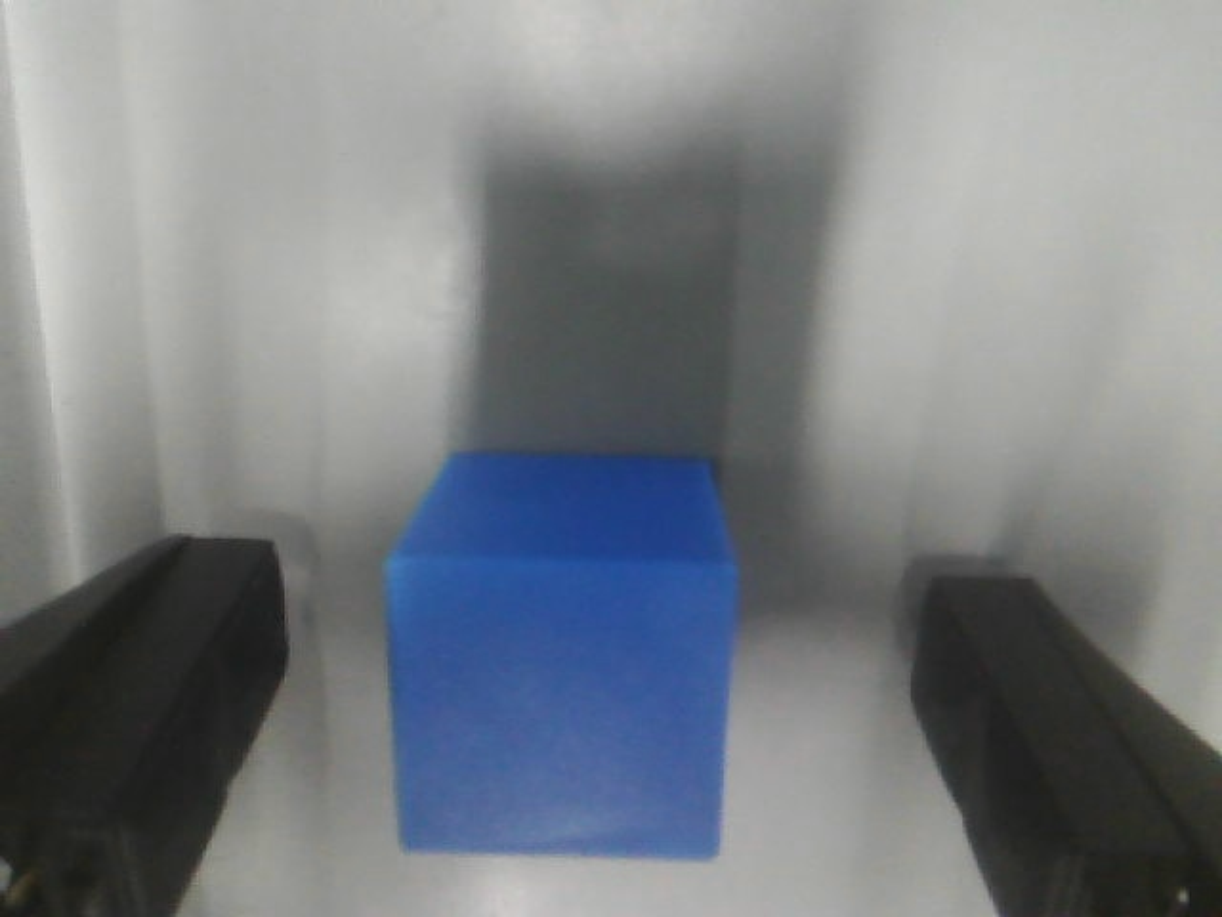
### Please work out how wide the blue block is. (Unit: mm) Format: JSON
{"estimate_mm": 34}

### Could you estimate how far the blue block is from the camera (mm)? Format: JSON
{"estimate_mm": 94}

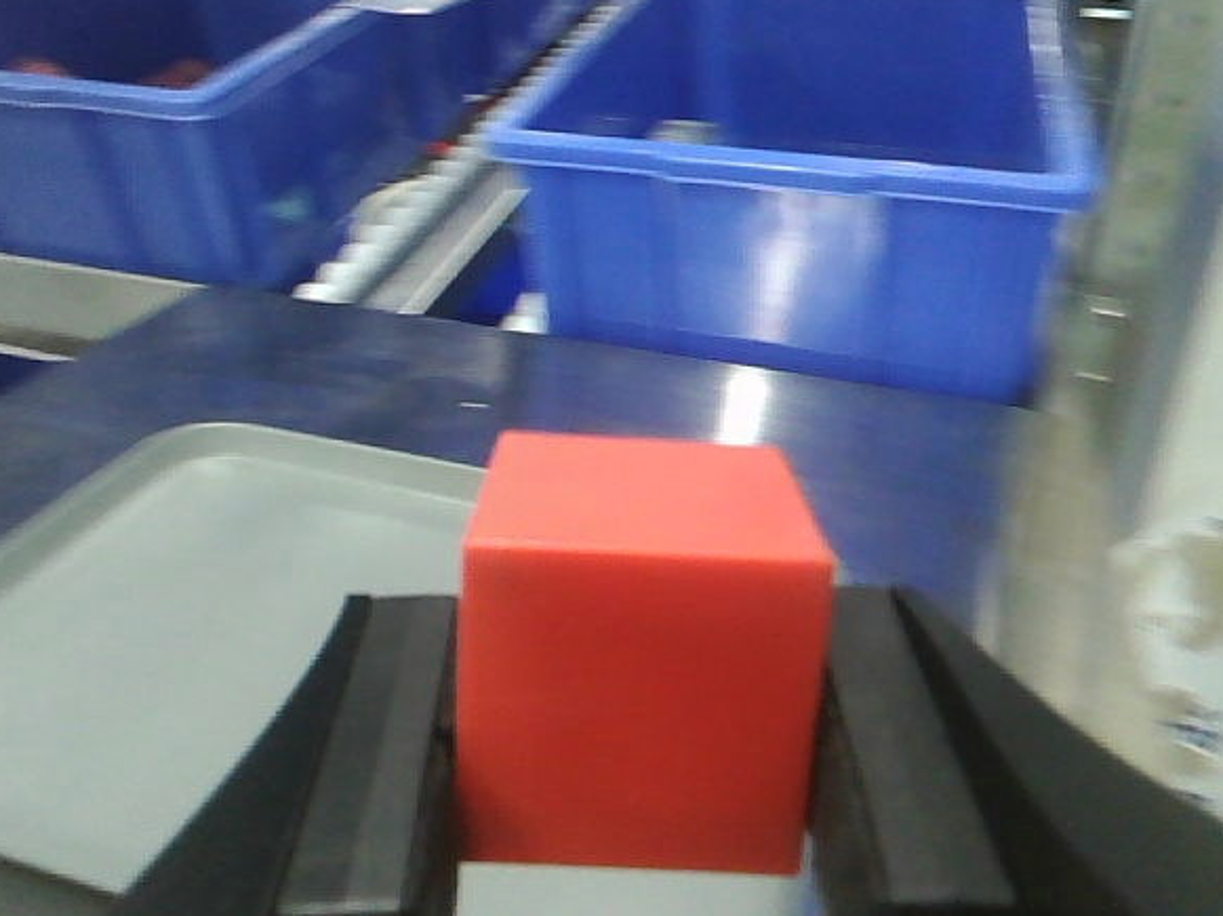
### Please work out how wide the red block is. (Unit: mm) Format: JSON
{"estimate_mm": 34}

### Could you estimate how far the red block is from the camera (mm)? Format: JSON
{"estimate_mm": 96}

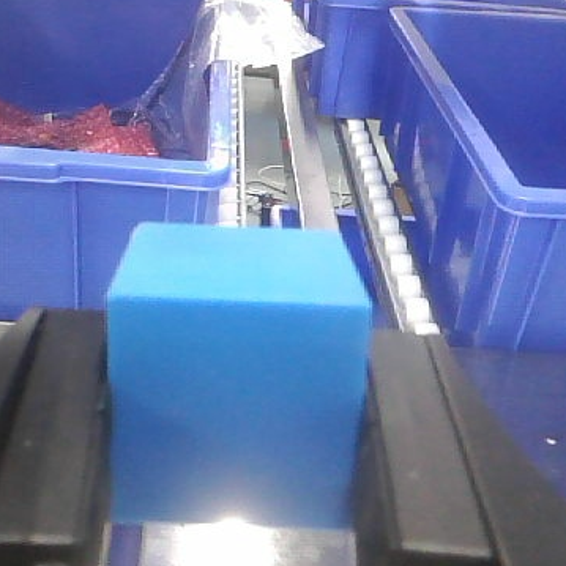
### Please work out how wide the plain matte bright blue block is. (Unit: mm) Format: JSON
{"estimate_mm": 33}

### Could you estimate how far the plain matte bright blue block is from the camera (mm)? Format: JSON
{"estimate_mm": 101}

